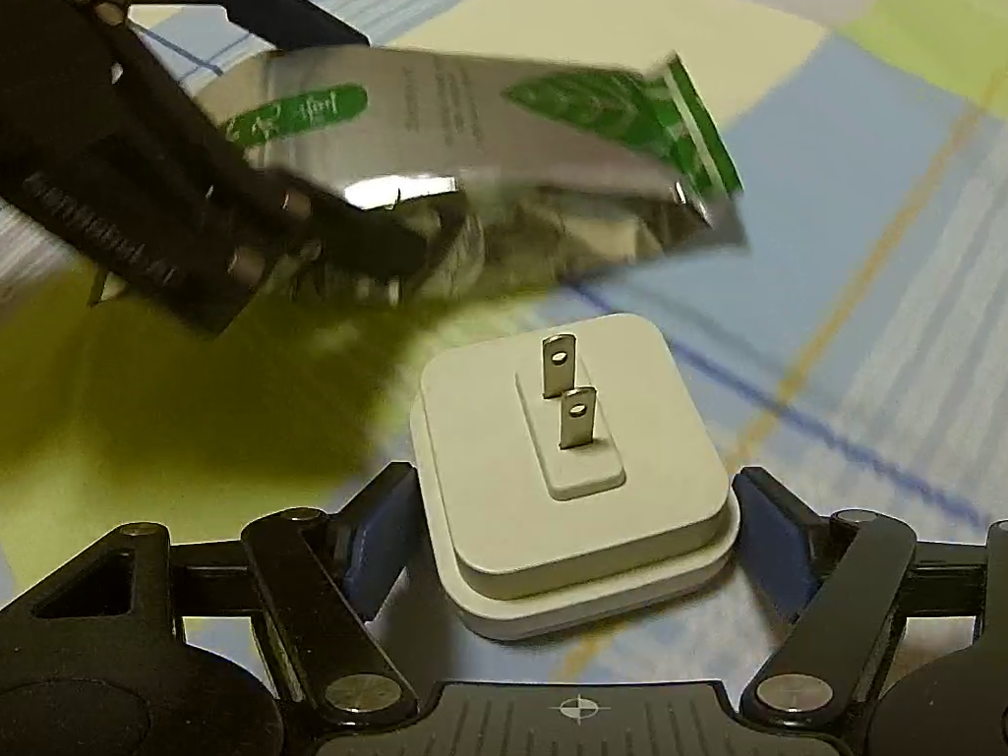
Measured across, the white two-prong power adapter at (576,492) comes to 2 inches.
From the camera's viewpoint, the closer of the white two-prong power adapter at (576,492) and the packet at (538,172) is the white two-prong power adapter.
